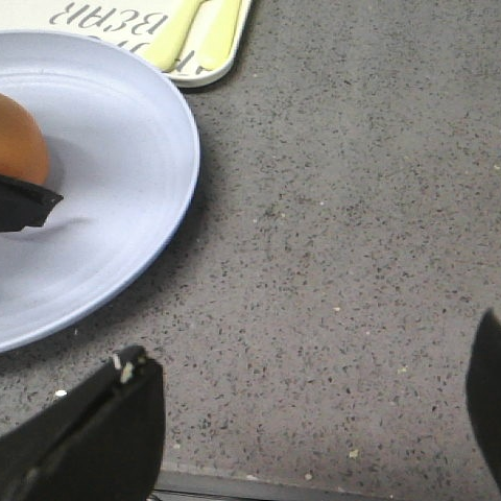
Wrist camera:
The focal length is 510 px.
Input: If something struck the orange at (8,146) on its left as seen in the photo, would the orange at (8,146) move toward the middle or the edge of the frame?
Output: the middle
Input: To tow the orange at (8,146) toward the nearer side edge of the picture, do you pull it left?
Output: yes
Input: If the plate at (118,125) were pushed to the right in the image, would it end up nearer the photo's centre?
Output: yes
